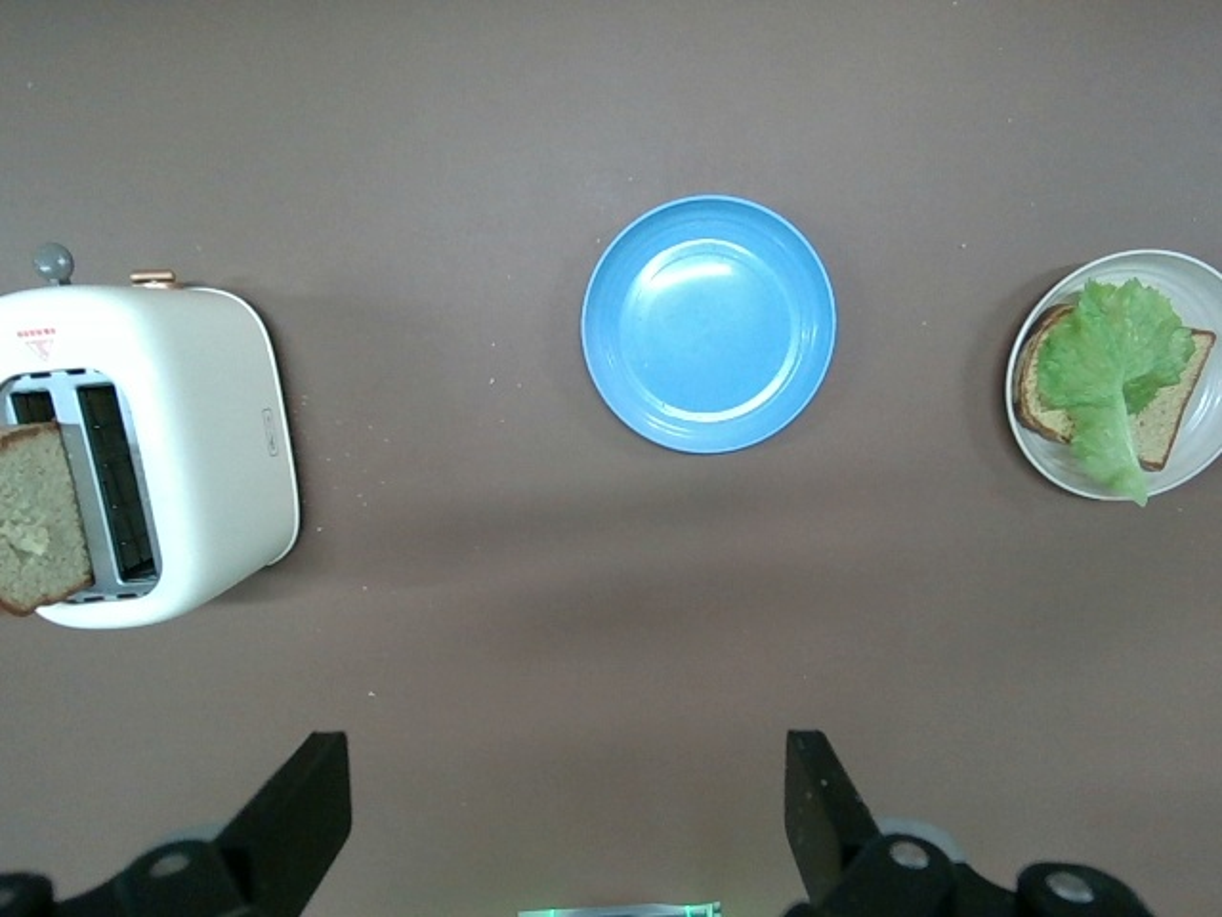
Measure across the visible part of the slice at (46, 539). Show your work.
Real size ≈ 10.9 cm
Edge pixels: (46, 425), (46, 602)
Size in pixels = 602 - 425 = 177 px
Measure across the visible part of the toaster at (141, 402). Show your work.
Real size ≈ 21.3 cm
Edge pixels: (119, 286), (181, 613)
Size in pixels = sqrt((181 - 119)^2 + (613 - 286)^2) = 333 px
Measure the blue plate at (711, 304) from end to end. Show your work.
Real size ≈ 19.7 cm
Edge pixels: (709, 197), (709, 451)
Size in pixels = 451 - 197 = 254 px
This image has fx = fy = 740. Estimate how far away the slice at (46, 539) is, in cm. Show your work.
Depth = focal length * real size / size in pixels = 740 * 10.9 / 177 = 45.6 cm
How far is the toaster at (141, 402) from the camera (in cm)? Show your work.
Depth = focal length * real size / size in pixels = 740 * 21.3 / 333 = 47.3 cm
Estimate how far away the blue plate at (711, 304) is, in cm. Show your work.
Depth = focal length * real size / size in pixels = 740 * 19.7 / 254 = 57.4 cm
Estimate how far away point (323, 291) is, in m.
0.599
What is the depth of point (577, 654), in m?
0.656
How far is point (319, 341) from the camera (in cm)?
60.7
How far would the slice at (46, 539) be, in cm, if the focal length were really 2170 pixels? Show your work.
Depth = focal length * real size / size in pixels = 2170 * 10.9 / 177 = 133.6 cm
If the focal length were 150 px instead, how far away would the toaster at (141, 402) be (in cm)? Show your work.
Depth = focal length * real size / size in pixels = 150 * 21.3 / 333 = 9.6 cm
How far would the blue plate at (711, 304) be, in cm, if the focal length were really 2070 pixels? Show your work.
Depth = focal length * real size / size in pixels = 2070 * 19.7 / 254 = 160.5 cm
